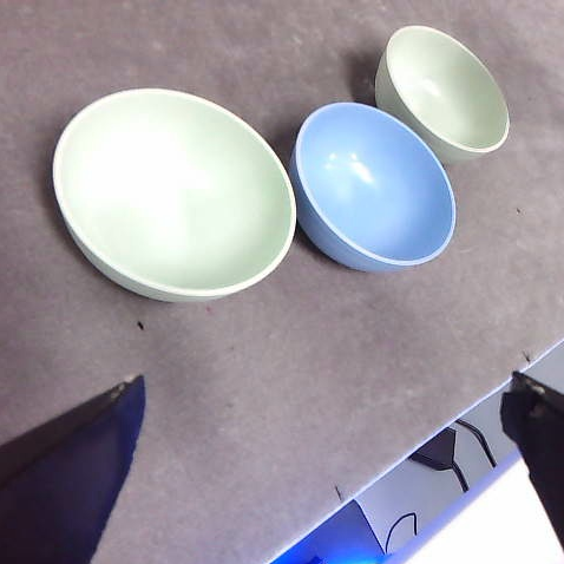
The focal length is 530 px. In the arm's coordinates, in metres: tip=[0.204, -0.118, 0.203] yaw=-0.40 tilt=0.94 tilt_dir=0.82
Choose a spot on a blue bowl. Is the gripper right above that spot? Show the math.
Blue bowl: at (374, 199)
Going straight down, the gripper lands at: (170, 497)
Gap right in the picture ≈ 0.130 m
Gap up in the picture ≈ 0.233 m
Picture right, in the arm's axes = (cos(yaw), sin(yaw)) = (cos(-0.40), sin(-0.40)) = (0.921, -0.389)
Picture up, in the arm's axes = (-sin(yaw), cos(yaw)) = (0.389, 0.921)
Move = gap right × picture right + gap up × picture up = 0.130 × (0.921, -0.389) + 0.233 × (0.389, 0.921) = (0.210, 0.164) m
Target = tip + move = (0.204, -0.118) + (0.210, 0.164) = (0.414, 0.046) m
Distance to move = √(0.210² + 0.164²) = 0.266 m
Lined up (within 0.02 m)? 0.266 ≥ 0.02, so no
